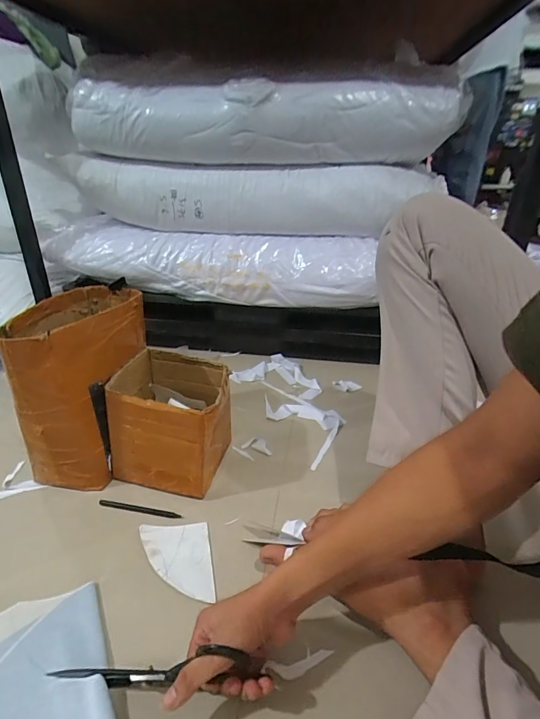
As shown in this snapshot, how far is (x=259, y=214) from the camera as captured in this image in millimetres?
998

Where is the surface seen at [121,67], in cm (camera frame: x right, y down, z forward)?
(-54.0, -106.3, 143.8)

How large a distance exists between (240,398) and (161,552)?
1.325 feet

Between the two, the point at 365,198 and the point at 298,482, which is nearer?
the point at 298,482

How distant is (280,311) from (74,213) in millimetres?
755

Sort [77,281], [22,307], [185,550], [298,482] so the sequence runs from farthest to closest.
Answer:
1. [77,281]
2. [22,307]
3. [298,482]
4. [185,550]

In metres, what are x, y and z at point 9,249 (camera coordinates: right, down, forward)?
(-0.803, -0.340, 1.212)

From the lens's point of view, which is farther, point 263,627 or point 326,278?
point 326,278

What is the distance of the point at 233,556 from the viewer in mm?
539

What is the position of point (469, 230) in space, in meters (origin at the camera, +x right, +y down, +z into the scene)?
(0.243, -0.157, 0.487)

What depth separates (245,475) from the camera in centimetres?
68.1

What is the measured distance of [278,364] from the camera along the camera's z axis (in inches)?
40.93

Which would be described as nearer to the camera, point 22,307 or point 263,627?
point 263,627

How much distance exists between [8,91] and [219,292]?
95.1 cm

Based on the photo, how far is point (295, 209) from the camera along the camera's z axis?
0.99 meters

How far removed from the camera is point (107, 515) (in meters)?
0.60

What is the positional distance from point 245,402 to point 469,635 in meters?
0.58

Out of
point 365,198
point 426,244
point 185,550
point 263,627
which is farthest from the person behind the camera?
point 365,198

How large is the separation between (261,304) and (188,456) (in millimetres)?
515

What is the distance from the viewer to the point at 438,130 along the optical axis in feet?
2.99

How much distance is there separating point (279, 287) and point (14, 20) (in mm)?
1432

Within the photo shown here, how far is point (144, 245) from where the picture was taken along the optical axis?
104.5cm

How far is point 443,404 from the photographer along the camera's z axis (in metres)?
0.50
